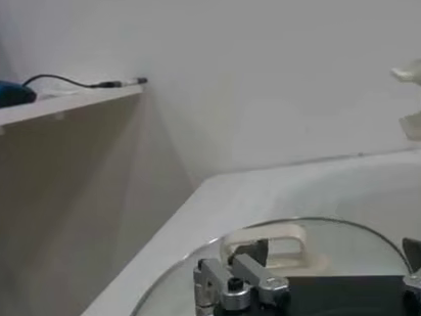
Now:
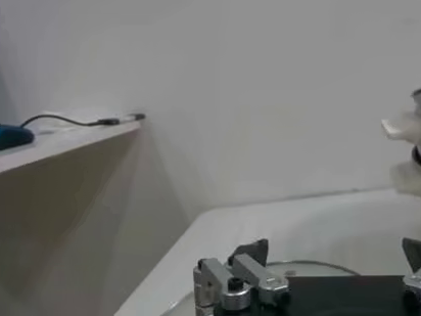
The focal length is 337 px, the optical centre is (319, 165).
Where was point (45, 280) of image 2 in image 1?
[55, 248]
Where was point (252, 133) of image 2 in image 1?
[256, 96]
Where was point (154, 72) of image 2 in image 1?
[155, 33]
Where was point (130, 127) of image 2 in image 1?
[132, 90]
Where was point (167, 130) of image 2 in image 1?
[169, 94]
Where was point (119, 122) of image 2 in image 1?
[121, 85]
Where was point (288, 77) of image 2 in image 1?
[292, 37]
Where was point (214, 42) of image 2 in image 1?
[215, 1]
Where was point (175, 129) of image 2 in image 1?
[178, 93]
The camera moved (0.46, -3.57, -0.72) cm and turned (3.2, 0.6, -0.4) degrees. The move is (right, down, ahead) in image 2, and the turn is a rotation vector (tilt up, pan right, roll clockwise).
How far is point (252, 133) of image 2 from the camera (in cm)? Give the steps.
Same point in image 1: (256, 96)
Lens distortion: small
With the camera's turn undone = (256, 96) rotated by (-3.2, -0.6, 0.4) degrees = (253, 115)
Disparity in y = 115 - 133 = -18 px
Pixels from centre = 115 - 165 = -50 px
Depth = (focal length * move down - pixels from centre * move ahead) / disparity = (337 * (-3.57) - (-50) * (-0.72)) / (-18) = (-1203.09 - 36) / (-18) = -1239.09 / (-18) = 68.8 cm
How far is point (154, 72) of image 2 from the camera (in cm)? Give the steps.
Same point in image 1: (155, 33)
Lens distortion: small
With the camera's turn undone = (155, 33) rotated by (-3.2, -0.6, 0.4) degrees = (155, 53)
Disparity in y = 53 - 72 = -19 px
Pixels from centre = 53 - 165 = -112 px
Depth = (focal length * move down - pixels from centre * move ahead) / disparity = (337 * (-3.57) - (-112) * (-0.72)) / (-19) = (-1203.09 - 80.64) / (-19) = -1283.73 / (-19) = 67.6 cm
